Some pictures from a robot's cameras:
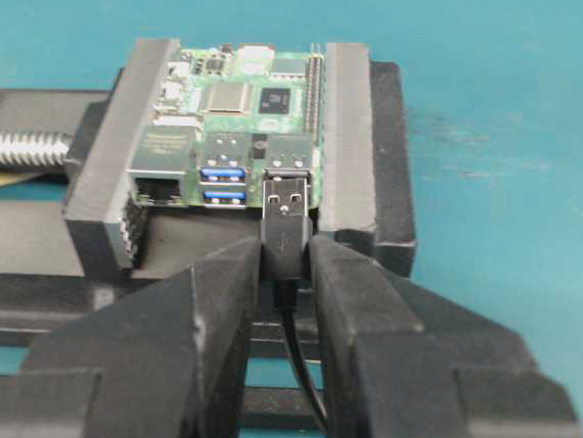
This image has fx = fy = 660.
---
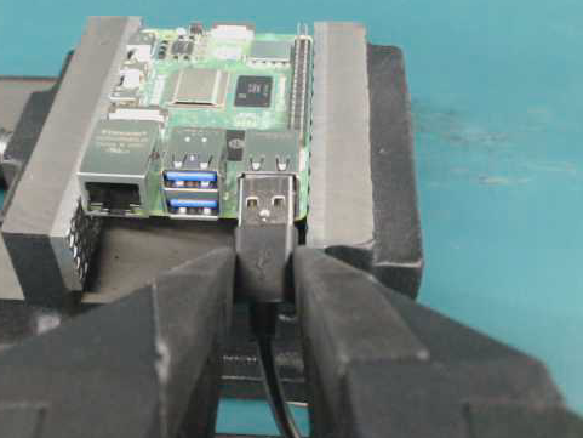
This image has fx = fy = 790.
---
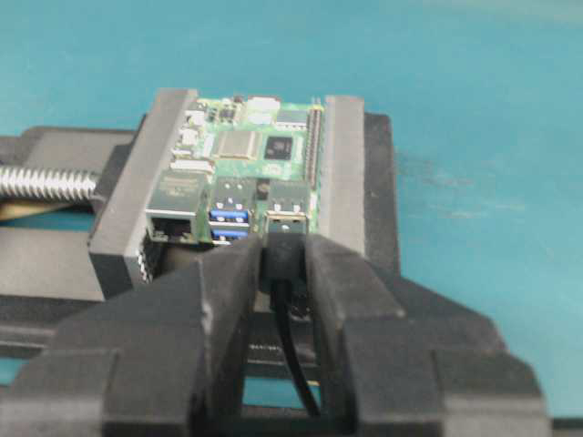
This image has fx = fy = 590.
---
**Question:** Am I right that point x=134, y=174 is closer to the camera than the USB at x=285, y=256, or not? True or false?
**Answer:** False

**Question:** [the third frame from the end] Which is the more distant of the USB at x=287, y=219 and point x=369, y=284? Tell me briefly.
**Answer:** It would be the USB at x=287, y=219.

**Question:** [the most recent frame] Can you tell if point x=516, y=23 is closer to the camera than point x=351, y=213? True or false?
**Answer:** False

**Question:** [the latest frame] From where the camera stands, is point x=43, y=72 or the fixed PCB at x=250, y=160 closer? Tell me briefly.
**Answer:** The fixed PCB at x=250, y=160 is nearer the lens.

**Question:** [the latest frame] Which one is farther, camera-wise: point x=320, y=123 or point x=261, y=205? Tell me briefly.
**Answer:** Point x=320, y=123, by depth.

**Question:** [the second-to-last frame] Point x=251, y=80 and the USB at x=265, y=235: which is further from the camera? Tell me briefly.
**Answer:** I think point x=251, y=80.

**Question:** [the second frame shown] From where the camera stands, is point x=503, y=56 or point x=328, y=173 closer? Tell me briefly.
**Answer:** Point x=328, y=173, it seems.

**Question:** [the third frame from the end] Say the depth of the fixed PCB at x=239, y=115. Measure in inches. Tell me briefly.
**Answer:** 8.9 inches, roughly.

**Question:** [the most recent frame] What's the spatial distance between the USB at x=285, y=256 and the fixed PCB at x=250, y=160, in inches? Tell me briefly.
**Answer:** My estimate is 2.9 inches.

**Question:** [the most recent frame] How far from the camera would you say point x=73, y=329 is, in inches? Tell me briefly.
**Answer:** Around 3.2 inches.

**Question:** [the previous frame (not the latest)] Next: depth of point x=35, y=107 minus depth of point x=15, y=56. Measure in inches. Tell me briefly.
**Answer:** Just about -4.3 inches.

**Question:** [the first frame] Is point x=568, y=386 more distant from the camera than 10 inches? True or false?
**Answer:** False

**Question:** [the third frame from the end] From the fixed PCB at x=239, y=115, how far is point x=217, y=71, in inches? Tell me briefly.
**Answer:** approx 1.1 inches

